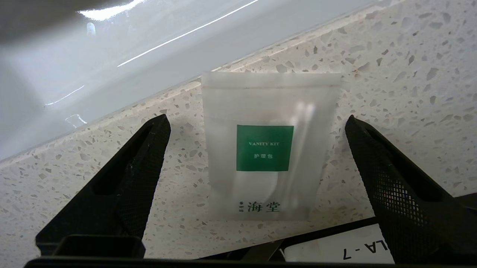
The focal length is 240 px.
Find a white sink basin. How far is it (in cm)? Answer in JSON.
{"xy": [95, 56], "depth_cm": 24.7}
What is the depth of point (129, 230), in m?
0.079
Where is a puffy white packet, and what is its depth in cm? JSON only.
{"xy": [269, 110], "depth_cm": 12.5}
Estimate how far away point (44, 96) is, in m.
0.261
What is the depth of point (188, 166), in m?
0.148
